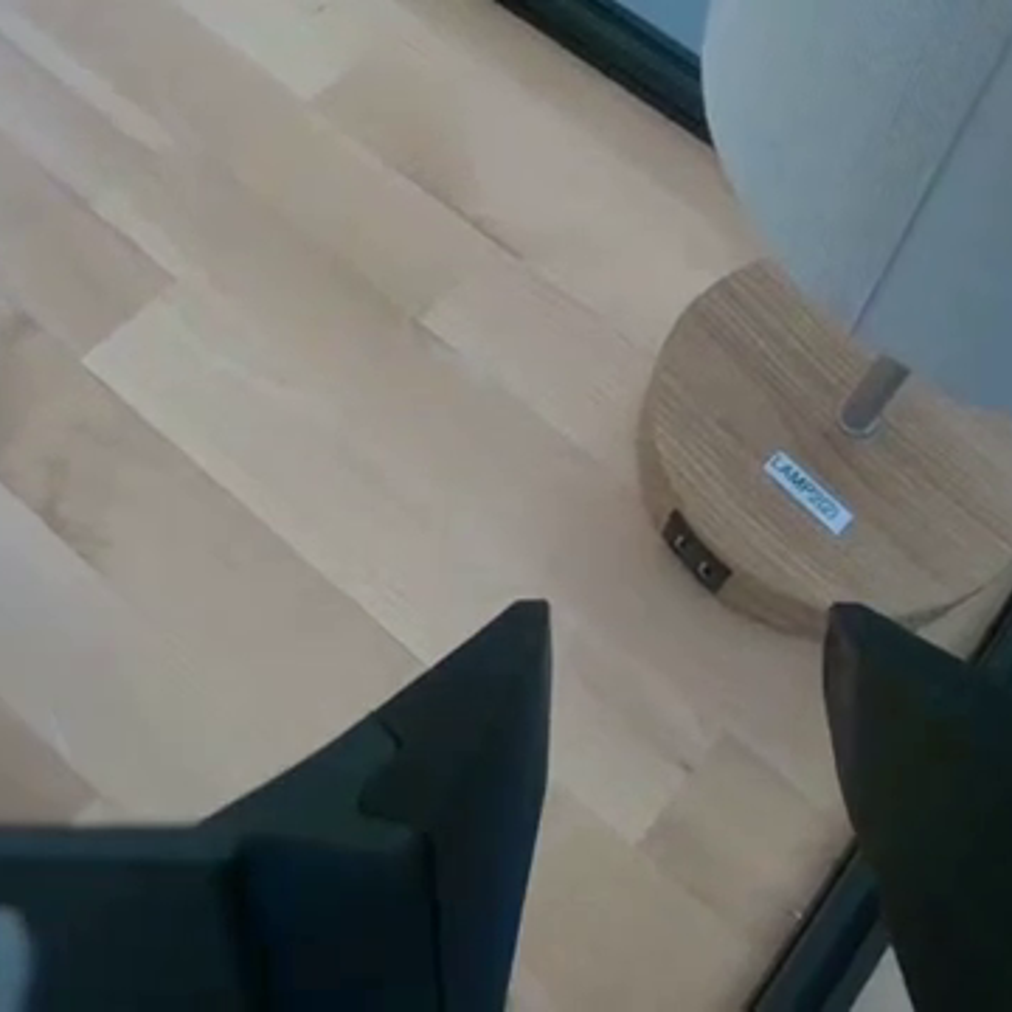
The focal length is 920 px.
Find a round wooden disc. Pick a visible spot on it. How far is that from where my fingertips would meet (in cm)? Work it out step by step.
Where the fingertips would meet: pixel (701, 659), depth ≈ 10.9 cm
Round wooden disc: pixel (943, 482), depth ≈ 30.6 cm
Forward = object depth - fingertip depth = 30.6 - 10.9 = 19.7 cm
Right of the fingertips ≈ 10.0 cm
Down from the fingertips ≈ -2.6 cm
Total distance = √(forward² + right² + down²) = √(19.7² + 10.0² + (-2.6)²) = 22.2 cm
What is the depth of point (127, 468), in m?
0.316
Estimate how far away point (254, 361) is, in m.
0.335
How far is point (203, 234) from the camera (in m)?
0.352
